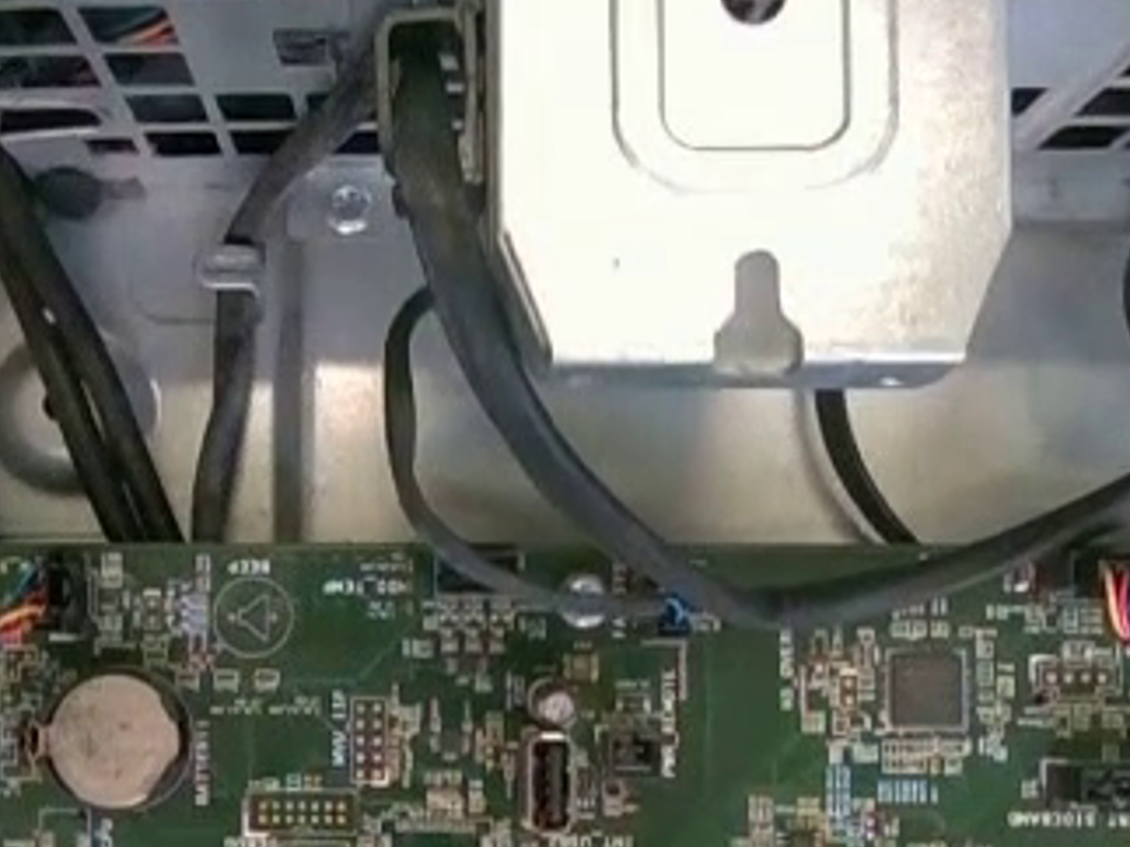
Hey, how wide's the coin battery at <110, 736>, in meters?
About 0.022m across.
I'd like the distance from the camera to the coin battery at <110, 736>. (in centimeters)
20.8cm from the camera.
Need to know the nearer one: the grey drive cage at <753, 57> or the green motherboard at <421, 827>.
the grey drive cage
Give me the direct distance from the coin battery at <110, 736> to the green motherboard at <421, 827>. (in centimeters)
I get 4.9cm.
